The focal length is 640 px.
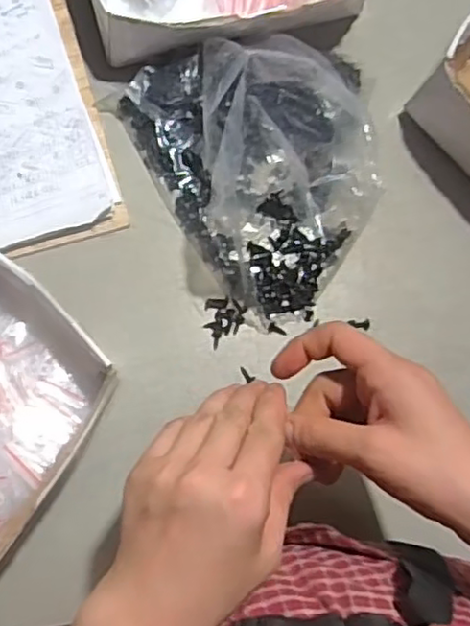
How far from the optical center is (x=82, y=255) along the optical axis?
506mm

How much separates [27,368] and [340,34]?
1.346ft

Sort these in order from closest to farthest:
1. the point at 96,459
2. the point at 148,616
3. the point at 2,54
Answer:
the point at 148,616
the point at 96,459
the point at 2,54

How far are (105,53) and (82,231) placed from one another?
164 mm

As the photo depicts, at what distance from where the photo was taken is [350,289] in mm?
536

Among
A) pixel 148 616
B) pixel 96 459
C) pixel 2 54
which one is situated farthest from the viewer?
pixel 2 54

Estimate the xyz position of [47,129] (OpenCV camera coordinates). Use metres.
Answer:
(-0.159, -0.155, 0.523)

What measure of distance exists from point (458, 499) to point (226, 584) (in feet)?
0.394

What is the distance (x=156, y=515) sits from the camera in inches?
12.72

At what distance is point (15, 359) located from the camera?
469mm

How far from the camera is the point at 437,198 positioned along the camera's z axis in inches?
22.27

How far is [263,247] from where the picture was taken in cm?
53.4

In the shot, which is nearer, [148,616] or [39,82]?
[148,616]

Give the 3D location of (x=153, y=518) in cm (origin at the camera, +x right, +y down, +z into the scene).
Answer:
(-4.2, 10.4, 32.3)

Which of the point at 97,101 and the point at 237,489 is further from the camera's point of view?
the point at 97,101

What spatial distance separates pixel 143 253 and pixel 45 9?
0.240 m

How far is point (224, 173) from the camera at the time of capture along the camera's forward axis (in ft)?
1.459

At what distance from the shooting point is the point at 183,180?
523mm

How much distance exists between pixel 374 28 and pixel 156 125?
0.761 ft

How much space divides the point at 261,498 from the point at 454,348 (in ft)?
0.899

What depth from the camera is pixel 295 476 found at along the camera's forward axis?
0.374 m

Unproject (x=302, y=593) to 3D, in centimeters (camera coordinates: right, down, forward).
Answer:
(3.5, 15.5, 36.4)

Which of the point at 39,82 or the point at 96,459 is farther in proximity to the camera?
the point at 39,82
